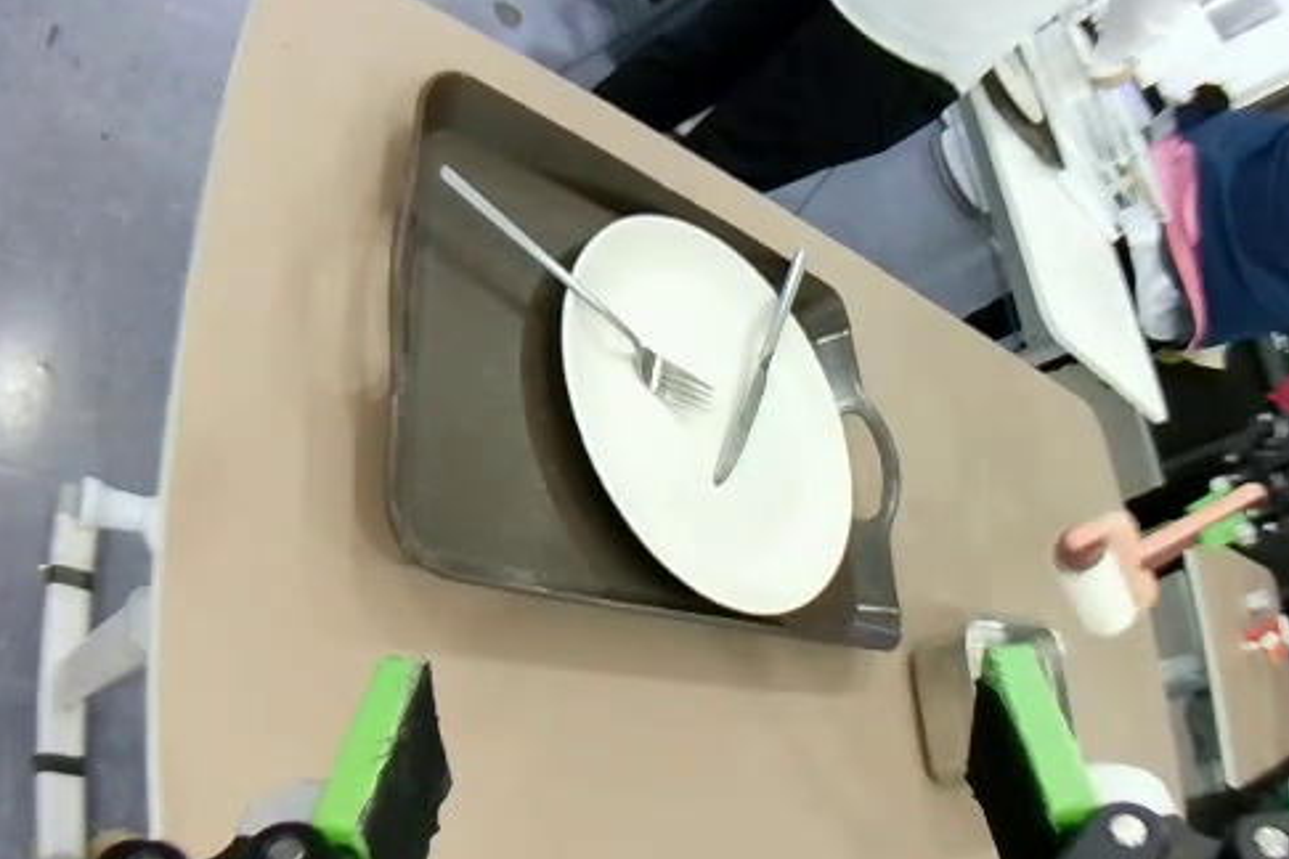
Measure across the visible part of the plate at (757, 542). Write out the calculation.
Physical size ≈ 25.0 cm
Edges: (618, 224), (795, 607)
Size in the image = √((795 − 618)² + (607 − 224)²) = 422 px
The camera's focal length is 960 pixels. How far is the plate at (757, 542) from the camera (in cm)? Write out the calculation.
Distance = focal length × physical size ÷ size in the image = 960 × 25.0 ÷ 422 = 56.9 cm
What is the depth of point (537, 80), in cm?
59.4
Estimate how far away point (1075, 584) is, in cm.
65.7
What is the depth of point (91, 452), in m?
1.04
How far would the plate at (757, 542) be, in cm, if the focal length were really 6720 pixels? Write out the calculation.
Distance = focal length × physical size ÷ size in the image = 6720 × 25.0 ÷ 422 = 398.1 cm
